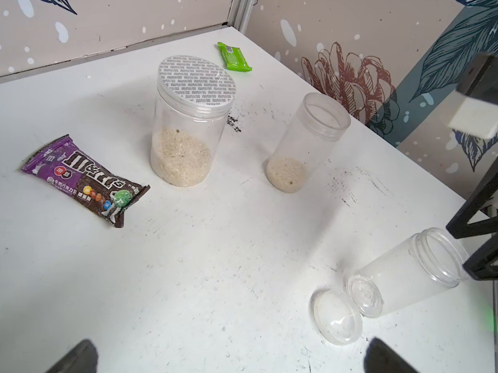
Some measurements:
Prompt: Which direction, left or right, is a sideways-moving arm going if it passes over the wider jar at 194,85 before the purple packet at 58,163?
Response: left

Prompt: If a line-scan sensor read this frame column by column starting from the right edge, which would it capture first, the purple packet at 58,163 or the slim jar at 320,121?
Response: the slim jar

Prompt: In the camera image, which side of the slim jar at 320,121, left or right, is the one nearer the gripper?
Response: left

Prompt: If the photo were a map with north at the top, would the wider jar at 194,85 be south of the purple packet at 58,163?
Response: no

